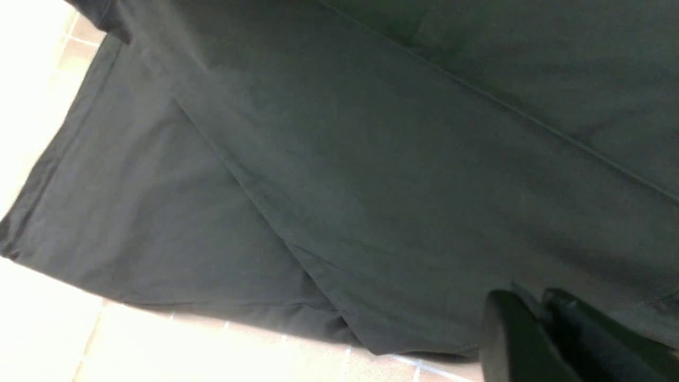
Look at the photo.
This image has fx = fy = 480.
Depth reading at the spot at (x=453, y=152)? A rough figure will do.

0.34 m

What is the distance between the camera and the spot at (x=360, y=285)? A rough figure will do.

0.34 m

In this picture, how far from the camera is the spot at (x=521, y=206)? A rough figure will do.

0.32 m

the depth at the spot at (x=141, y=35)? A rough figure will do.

0.46 m

